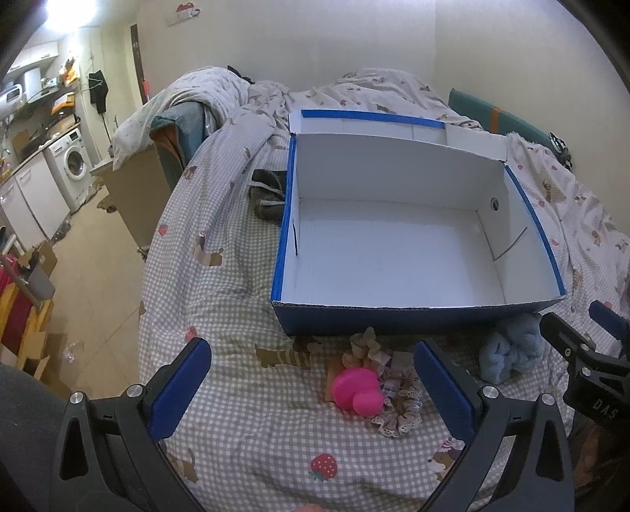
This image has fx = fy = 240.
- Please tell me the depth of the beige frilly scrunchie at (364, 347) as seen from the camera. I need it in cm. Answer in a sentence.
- Along the camera's viewing axis, the beige frilly scrunchie at (364, 347) is 22.5 centimeters out.
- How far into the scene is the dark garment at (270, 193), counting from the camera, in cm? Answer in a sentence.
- The z-distance from the camera to the dark garment at (270, 193) is 42.6 centimeters.
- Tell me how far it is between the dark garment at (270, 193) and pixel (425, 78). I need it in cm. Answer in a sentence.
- From the dark garment at (270, 193) to pixel (425, 78) it is 177.0 centimeters.
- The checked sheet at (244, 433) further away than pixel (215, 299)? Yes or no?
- no
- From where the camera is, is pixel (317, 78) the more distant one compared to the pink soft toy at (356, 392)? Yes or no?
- yes
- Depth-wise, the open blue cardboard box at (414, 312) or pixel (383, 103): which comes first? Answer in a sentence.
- Comparing the open blue cardboard box at (414, 312) with pixel (383, 103), the nearer to the camera is the open blue cardboard box at (414, 312).
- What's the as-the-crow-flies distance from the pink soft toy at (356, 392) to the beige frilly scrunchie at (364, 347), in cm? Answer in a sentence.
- The estimated distance from the beige frilly scrunchie at (364, 347) to the pink soft toy at (356, 392) is 4.7 centimeters.
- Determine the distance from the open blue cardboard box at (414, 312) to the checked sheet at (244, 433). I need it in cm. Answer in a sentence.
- Between the open blue cardboard box at (414, 312) and the checked sheet at (244, 433), the distance is 18.6 centimeters.
